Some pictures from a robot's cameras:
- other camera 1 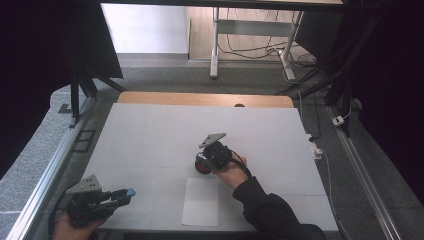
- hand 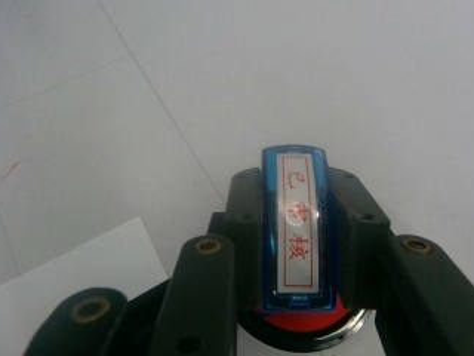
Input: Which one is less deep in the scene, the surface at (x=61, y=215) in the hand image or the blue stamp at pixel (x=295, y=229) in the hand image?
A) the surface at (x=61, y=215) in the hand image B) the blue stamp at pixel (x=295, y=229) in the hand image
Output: B
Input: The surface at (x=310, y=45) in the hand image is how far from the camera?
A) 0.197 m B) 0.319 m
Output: A
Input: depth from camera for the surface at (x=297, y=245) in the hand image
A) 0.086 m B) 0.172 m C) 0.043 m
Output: A
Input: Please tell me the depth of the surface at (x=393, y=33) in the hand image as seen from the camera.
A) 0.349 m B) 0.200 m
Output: B
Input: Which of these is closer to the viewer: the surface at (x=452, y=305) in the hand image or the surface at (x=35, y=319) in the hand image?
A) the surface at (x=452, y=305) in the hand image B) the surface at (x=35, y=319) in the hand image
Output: A
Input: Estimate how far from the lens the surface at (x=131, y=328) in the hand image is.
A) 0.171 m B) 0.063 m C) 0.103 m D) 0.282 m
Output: B
